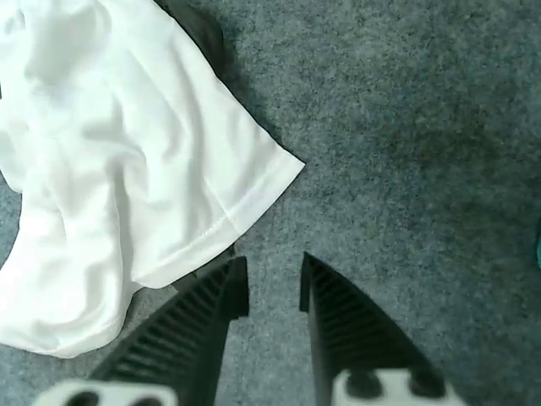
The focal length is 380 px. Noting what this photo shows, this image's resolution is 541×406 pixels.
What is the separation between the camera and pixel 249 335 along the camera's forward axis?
27.0 centimetres

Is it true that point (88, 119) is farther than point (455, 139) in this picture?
No

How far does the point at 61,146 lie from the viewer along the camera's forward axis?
0.213m

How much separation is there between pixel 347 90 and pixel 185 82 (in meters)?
0.106

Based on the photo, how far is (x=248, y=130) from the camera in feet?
0.794

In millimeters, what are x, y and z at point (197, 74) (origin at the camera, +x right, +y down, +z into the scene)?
(-44, -79, 233)

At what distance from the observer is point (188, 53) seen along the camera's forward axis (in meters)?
0.230

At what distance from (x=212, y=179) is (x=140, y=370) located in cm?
17.1

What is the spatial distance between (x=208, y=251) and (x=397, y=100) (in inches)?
6.34

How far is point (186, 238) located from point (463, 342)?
0.641 feet

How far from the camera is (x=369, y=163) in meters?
0.256

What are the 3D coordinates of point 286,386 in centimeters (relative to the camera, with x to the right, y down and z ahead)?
(1.2, 12.7, 26.6)

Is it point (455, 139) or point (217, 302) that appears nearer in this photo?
point (217, 302)

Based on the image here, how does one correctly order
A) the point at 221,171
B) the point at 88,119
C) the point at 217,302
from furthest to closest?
the point at 221,171
the point at 88,119
the point at 217,302

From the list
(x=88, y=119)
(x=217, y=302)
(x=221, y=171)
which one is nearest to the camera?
(x=217, y=302)

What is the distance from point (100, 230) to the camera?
23.5cm

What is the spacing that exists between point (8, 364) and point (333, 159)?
291mm

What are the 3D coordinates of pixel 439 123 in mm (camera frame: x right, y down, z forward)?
(112, -52, 250)

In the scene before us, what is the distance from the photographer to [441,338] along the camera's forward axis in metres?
0.255

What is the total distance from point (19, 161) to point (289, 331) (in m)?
0.212

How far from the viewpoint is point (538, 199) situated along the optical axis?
0.804ft

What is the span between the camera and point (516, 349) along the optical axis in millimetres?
250

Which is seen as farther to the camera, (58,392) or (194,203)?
(194,203)
